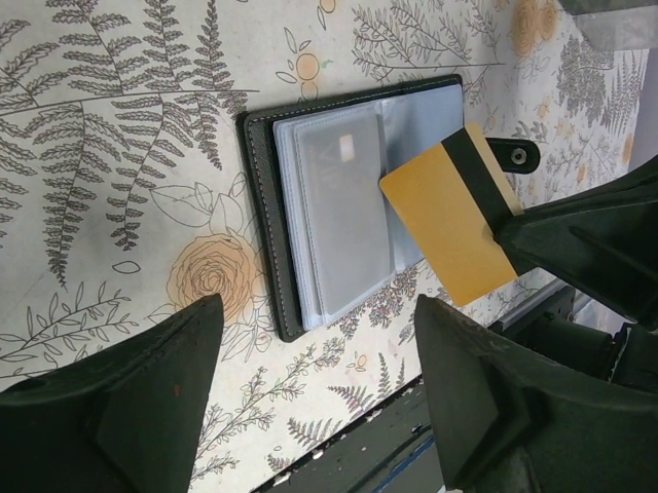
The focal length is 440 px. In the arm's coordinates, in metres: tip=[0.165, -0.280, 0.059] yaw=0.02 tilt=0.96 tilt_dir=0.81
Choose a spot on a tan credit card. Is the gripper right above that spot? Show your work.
Tan credit card: pixel (450, 194)
Spot straight below the gripper: (235, 274)
Gap right in the image ≈ 0.101 m
Gap up in the image ≈ 0.028 m
Image right, in the arm's axes = (cos(yaw), sin(yaw)) = (cos(0.02), sin(0.02)) = (1.000, 0.020)
Image up, in the arm's axes = (-sin(yaw), cos(yaw)) = (-0.020, 1.000)
Move = gap right · image right + gap up · image up = 0.101 · (1.000, 0.020) + 0.028 · (-0.020, 1.000) = (0.100, 0.030) m
Target = tip + move = (0.165, -0.280) + (0.100, 0.030) = (0.265, -0.250) m
Distance to move = √(0.100² + 0.030²) = 0.104 m
Lined up (within 0.02 m)? 0.104 ≥ 0.02, so no
